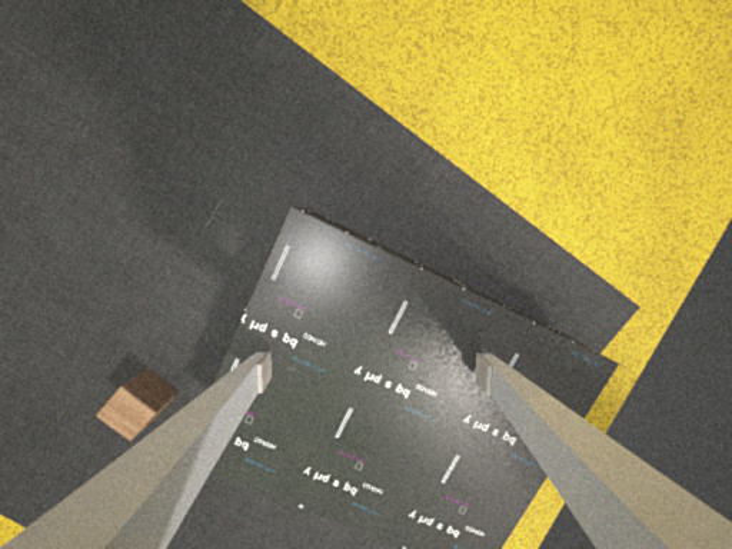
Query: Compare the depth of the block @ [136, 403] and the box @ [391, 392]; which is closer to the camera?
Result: The box
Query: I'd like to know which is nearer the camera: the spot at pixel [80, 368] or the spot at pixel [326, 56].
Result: The spot at pixel [326, 56]
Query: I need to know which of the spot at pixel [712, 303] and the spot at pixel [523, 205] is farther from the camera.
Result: The spot at pixel [712, 303]
